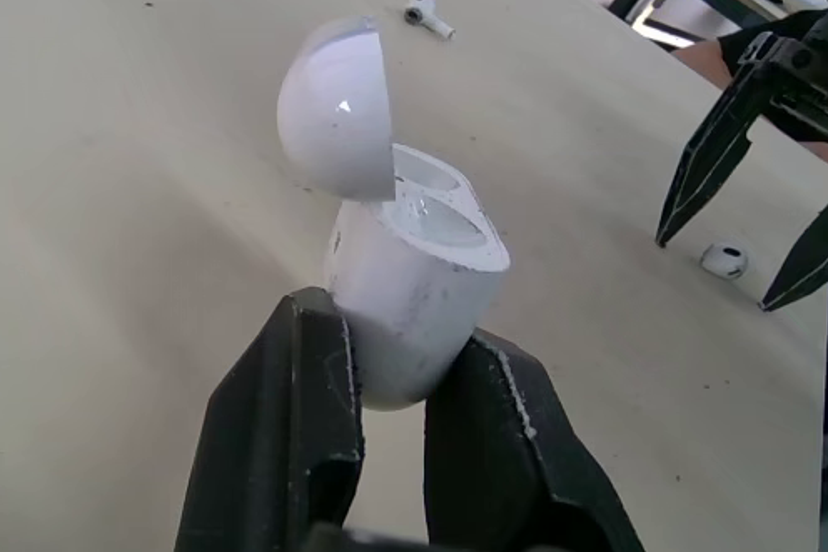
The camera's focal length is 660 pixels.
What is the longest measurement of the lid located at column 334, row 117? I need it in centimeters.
Approximately 1.9 centimeters
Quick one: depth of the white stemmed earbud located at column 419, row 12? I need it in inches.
Approximately 13.0 inches
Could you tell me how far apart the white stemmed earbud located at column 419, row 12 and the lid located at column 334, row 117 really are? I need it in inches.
Approximately 11.6 inches
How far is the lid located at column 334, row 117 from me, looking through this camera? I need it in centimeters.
Approximately 7.0 centimeters
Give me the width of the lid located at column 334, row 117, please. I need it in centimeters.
Approximately 1.3 centimeters
